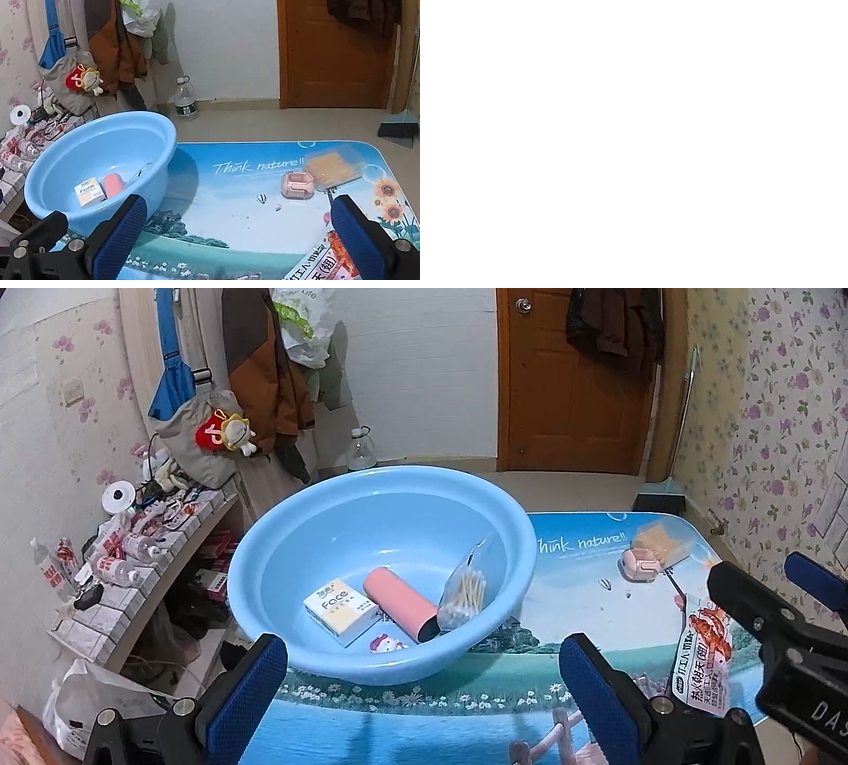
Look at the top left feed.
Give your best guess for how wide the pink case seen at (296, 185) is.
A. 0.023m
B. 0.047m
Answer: B
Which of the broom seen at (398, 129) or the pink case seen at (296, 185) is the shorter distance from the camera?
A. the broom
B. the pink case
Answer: B
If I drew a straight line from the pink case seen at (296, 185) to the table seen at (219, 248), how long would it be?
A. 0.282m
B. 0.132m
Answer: B
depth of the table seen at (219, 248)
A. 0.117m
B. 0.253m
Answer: B
